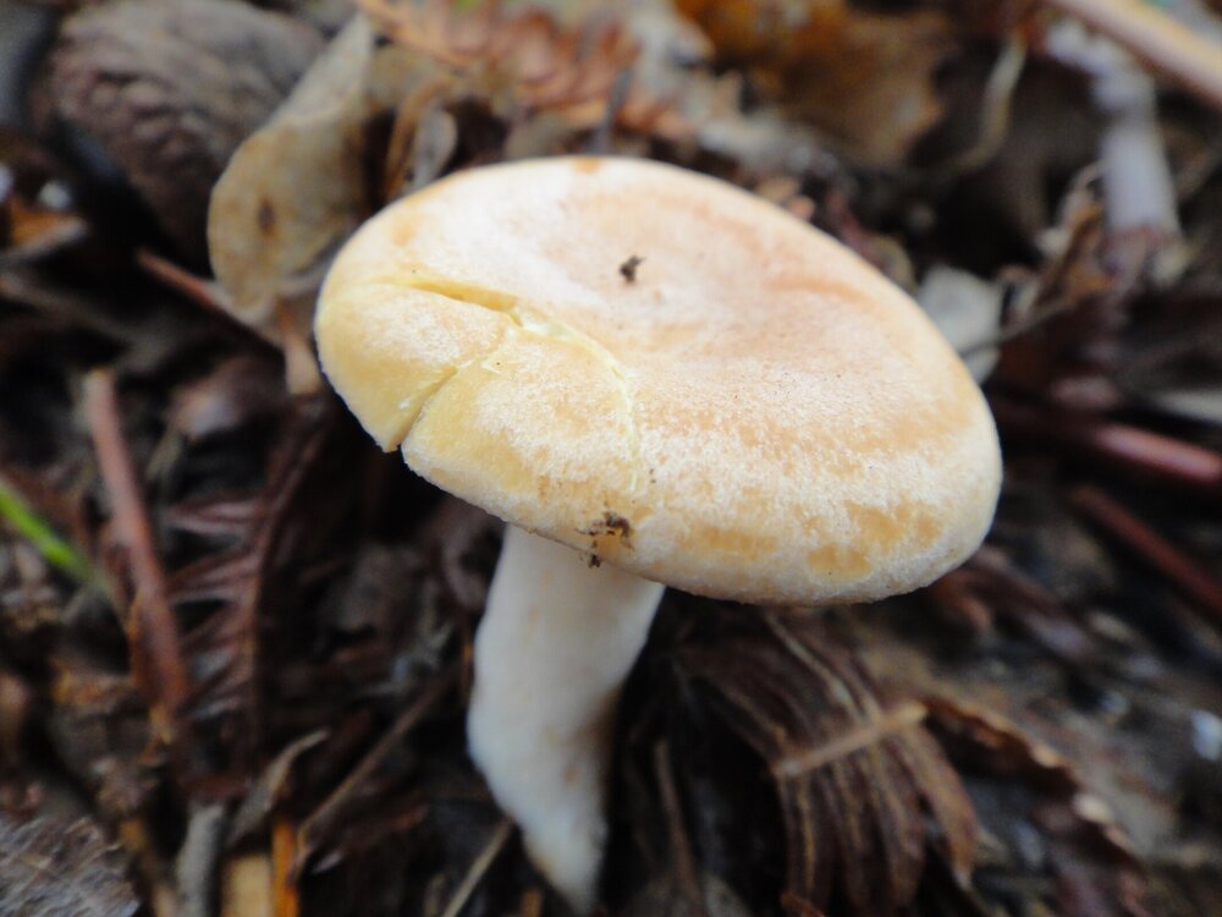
Based on the photo, the length of the mushroom cap located at 662,378 is estimated at 5.1cm.
At full length, the thin stick located at 139,560 measures close to 3.5cm.
The breadth of the curled leaf located at 296,182 is about 1.5cm.
Measured from the camera, the closer of the curled leaf located at 296,182 and the mushroom cap located at 662,378 is the mushroom cap.
The z-distance from the camera to the thin stick located at 139,560 is 9.0cm.
Going straight from the thin stick located at 139,560 to the curled leaf located at 296,182 covers 4.0cm.
